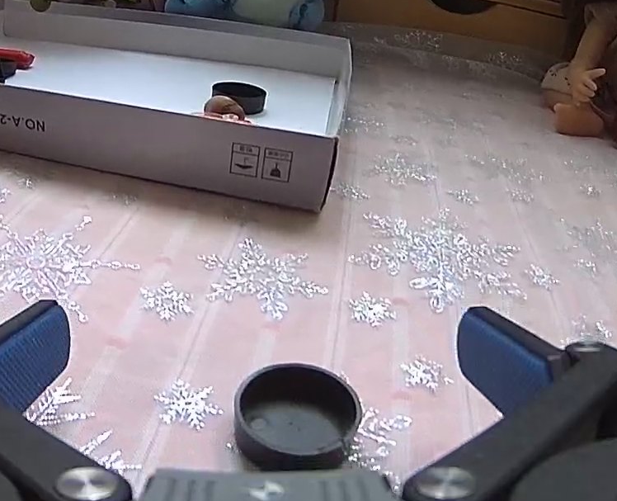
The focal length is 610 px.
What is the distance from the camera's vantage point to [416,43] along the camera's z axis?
554 mm

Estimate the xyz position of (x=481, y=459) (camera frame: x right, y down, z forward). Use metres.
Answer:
(0.020, 0.024, 0.066)

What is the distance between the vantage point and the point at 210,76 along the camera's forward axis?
42.7 centimetres

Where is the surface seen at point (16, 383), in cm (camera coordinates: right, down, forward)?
(-5.2, 2.6, 10.1)

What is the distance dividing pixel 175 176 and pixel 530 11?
444mm

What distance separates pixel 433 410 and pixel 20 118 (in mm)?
221

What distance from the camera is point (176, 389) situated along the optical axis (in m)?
0.173

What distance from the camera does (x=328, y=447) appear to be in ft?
0.492

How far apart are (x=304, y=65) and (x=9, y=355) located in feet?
1.312

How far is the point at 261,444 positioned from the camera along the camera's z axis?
149mm

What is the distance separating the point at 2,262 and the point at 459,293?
0.173 metres

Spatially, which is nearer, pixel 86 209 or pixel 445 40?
pixel 86 209

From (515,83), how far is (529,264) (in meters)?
0.340

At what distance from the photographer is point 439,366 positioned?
19.9 cm

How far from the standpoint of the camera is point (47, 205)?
242 millimetres

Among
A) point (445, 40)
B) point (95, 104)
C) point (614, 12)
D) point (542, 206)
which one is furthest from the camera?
point (445, 40)

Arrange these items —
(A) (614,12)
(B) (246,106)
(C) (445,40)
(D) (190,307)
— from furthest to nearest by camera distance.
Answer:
1. (C) (445,40)
2. (A) (614,12)
3. (B) (246,106)
4. (D) (190,307)

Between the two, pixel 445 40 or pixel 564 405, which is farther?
pixel 445 40

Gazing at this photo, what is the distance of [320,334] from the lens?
0.206 m

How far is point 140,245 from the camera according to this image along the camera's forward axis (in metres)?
0.230

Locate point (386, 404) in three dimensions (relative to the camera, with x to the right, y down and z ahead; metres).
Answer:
(0.024, 0.047, 0.181)

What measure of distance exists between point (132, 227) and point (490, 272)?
14.9cm

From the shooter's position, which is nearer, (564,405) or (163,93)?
(564,405)
